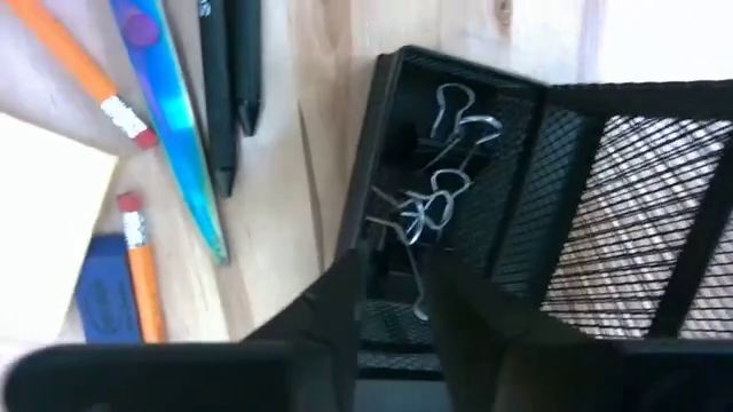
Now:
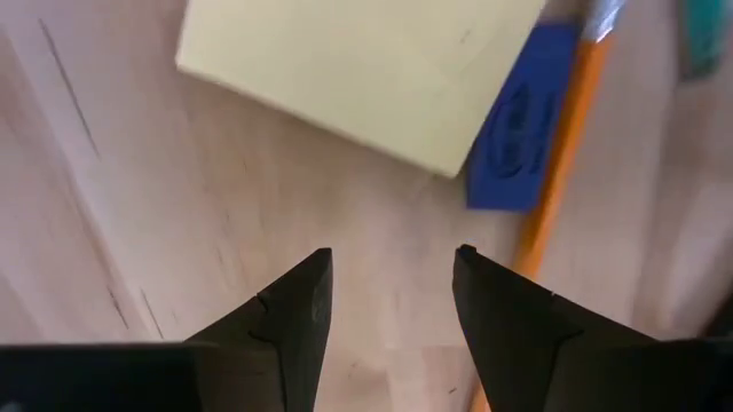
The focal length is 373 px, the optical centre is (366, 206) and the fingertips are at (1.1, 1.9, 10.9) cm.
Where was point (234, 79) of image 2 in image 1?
out of view
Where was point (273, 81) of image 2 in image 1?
out of view
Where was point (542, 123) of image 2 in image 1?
[122, 298]
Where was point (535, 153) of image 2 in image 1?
[125, 317]
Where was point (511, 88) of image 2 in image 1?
[92, 282]
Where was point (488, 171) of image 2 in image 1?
[96, 331]
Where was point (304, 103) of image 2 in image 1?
out of view
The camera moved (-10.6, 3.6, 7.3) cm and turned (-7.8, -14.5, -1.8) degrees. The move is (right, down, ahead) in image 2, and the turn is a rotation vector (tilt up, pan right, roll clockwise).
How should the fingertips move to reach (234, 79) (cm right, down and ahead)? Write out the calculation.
In image 1: out of view, so can't triangulate
Depth by eye ≈ 9.3 cm
Right of the camera = (x − centre x) × depth / focal length = (234 − 366) × 9.3 / 373 = -3.3 cm
Down from the camera = (y − centre y) × depth / focal length = (79 − 206) × 9.3 / 373 = -3.2 cm
From the fingertips = (right, down, depth) − fingertips = (-3.3, -3.2, 9.3) − (1.1, 1.9, 10.9) = (-4.4, -5.1, -1.6) cm
Would the fingertips close on that exact spot? no
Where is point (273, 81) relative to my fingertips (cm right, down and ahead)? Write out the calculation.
In image 1: out of view, so can't triangulate
Depth by eye ≈ 9.3 cm
Right of the camera = (x − centre x) × depth / focal length = (273 − 366) × 9.3 / 373 = -2.3 cm
Down from the camera = (y − centre y) × depth / focal length = (81 − 206) × 9.3 / 373 = -3.1 cm
From the fingertips = (right, down, depth) − fingertips = (-2.3, -3.1, 9.3) − (1.1, 1.9, 10.9) = (-3.4, -5.0, -1.6) cm
Would the fingertips close on that exact spot? no
